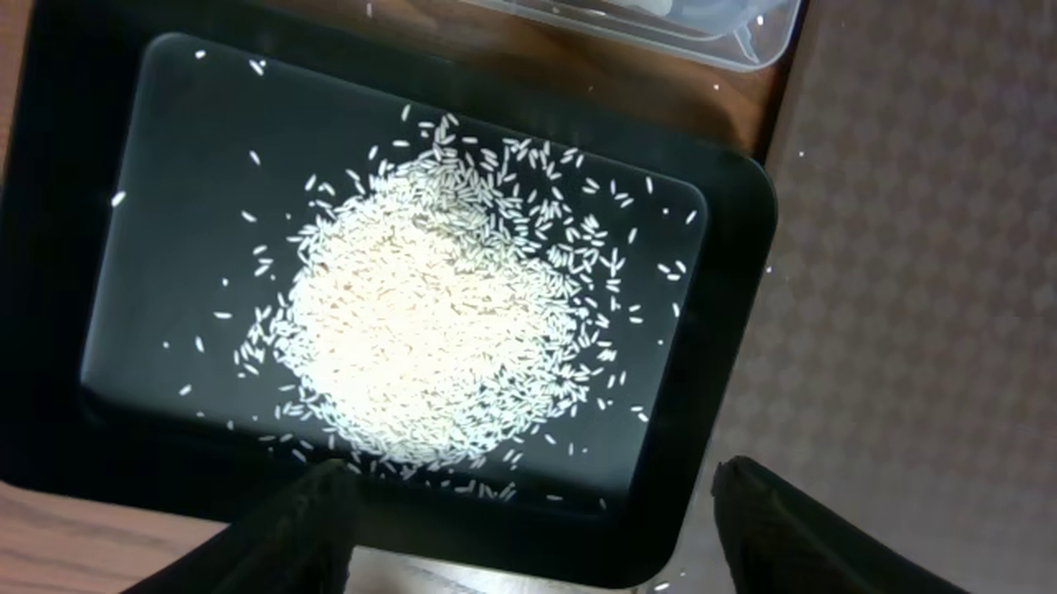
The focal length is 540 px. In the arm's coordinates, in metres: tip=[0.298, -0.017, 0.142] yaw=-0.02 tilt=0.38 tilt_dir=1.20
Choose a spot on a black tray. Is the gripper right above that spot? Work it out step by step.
Black tray: at (71, 454)
Spot straight below the gripper: (484, 340)
Error right in the image ~ -0.163 m
Error up in the image ~ -0.041 m
Image right, in the arm's axes = (cos(yaw), sin(yaw)) = (cos(-0.02), sin(-0.02)) = (1.000, -0.020)
Image up, in the arm's axes = (-sin(yaw), cos(yaw)) = (0.020, 1.000)
Move = error right * image right + error up * image up = -0.163 * (1.000, -0.020) + (-0.041) * (0.020, 1.000) = (-0.164, -0.038) m
Target = tip + move = (0.298, -0.017) + (-0.164, -0.038) = (0.134, -0.055) m
Distance to move = sqrt((-0.164)**2 + (-0.038)**2) = 0.168 m
Lined up (within 0.02 m)? 0.168 >= 0.02, so no
